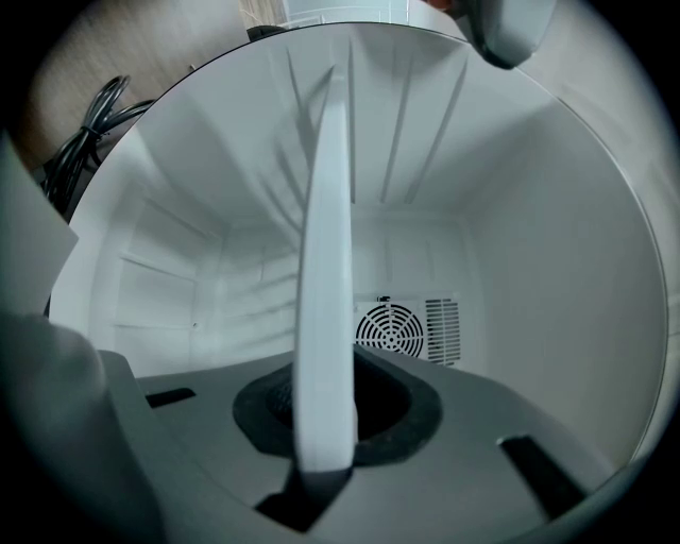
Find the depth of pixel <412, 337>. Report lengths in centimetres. I'd say 16.5 centimetres.
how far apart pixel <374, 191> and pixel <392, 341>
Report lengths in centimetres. Around 17.6 centimetres, point to point.
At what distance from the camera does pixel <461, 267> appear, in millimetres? The depth is 186 millimetres.
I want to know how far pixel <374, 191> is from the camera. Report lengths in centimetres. Estimated at 18.2 centimetres.
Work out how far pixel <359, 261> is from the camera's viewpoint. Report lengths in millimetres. That's 201 millimetres.
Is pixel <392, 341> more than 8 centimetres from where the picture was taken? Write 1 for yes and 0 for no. 1
